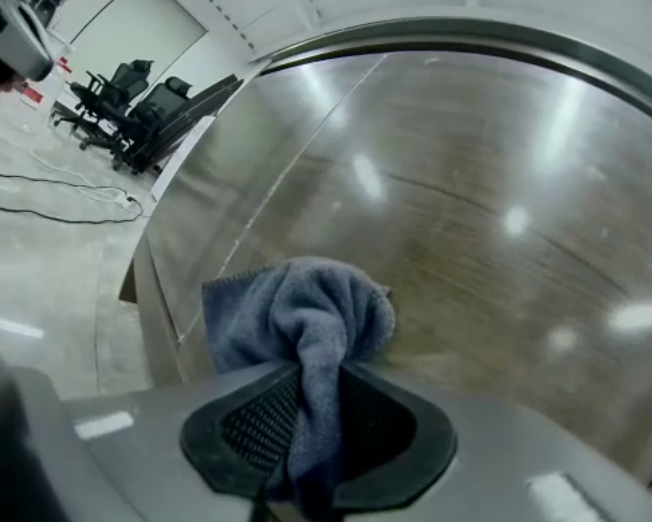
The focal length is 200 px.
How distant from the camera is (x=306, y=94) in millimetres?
227

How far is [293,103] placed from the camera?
9.20 inches

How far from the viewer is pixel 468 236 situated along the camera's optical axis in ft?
0.310

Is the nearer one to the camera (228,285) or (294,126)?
(228,285)

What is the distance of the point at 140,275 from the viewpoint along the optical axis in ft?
1.031

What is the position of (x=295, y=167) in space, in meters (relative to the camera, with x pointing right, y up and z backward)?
(-0.028, 0.089, -0.179)

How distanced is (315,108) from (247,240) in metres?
0.174

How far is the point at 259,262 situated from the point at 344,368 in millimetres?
105

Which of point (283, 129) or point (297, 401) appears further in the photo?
point (283, 129)

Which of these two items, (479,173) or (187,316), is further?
(187,316)

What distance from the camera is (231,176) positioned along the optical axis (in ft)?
0.781

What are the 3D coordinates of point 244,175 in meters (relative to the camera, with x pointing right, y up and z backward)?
(-0.097, 0.104, -0.222)

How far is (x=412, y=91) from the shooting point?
145mm

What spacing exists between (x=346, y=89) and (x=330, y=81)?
5.0 cm

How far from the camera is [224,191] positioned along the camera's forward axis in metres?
0.234

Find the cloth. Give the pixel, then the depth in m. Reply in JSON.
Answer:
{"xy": [303, 309], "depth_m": 0.105}

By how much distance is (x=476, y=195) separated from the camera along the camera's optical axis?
3.85 inches

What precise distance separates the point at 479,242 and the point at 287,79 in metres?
0.391
